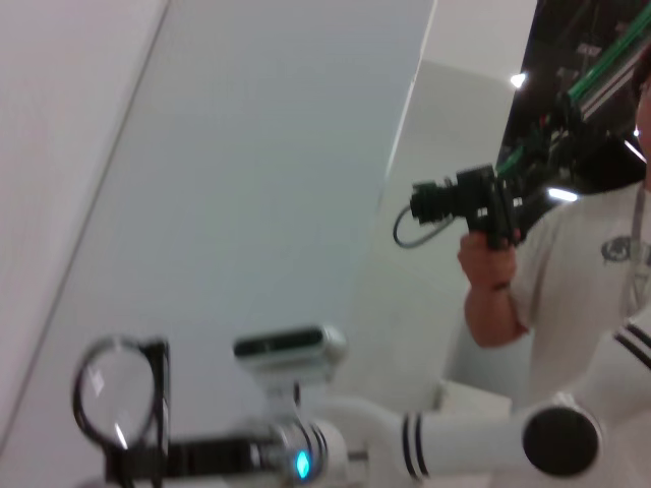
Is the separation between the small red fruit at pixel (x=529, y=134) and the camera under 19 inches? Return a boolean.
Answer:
I can't answer that: there isn't a small red fruit in the photo.
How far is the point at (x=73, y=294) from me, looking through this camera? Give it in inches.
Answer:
around 33.5 inches
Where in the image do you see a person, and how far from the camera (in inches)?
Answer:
(x=570, y=285), 42.0 inches
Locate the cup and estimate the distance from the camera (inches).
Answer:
The camera can't see the cup from here.
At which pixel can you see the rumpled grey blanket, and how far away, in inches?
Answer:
I'd need a view that shows the rumpled grey blanket, and this one doesn't.
